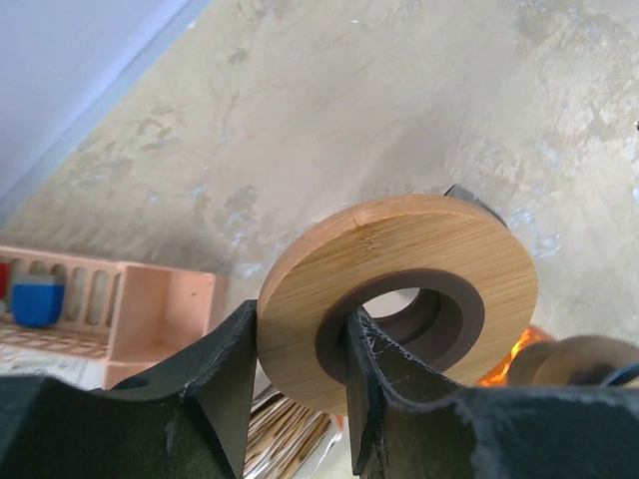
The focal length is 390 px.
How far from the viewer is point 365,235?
0.111 meters

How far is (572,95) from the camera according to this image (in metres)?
0.413

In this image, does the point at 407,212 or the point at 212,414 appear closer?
the point at 212,414

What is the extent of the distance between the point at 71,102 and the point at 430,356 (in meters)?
0.474

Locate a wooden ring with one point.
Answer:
(399,244)

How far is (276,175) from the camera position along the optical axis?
418 mm

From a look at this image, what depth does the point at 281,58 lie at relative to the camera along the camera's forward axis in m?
0.431

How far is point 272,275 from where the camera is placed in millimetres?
123

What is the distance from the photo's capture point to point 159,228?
16.43 inches

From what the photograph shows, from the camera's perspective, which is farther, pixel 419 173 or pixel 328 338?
pixel 419 173

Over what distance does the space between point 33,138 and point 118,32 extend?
15.0 centimetres

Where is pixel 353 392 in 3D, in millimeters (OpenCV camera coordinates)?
(8, 42, 108)

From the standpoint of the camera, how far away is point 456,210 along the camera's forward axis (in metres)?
0.114

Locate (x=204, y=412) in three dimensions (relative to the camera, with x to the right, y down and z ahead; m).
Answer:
(-0.022, 0.031, 0.070)

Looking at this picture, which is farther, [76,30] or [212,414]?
[76,30]

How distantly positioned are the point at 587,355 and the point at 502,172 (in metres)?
0.219

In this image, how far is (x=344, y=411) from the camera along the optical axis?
152 millimetres

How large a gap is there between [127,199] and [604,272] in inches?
20.05
